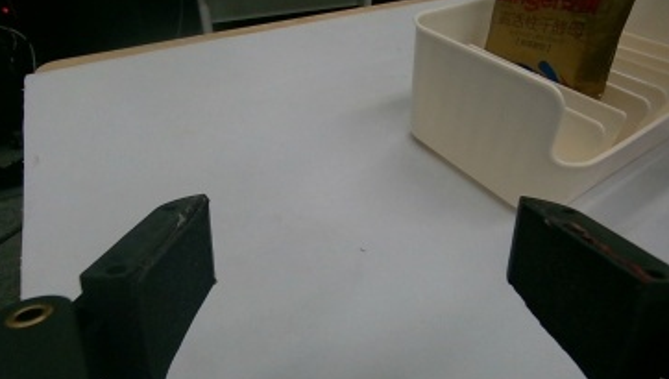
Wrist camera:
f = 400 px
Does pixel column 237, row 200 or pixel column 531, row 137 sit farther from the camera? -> pixel column 237, row 200
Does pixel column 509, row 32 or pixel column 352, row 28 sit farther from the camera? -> pixel column 352, row 28
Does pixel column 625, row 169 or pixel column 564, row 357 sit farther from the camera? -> pixel column 625, row 169
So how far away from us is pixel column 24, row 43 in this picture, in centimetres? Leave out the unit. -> 149.3
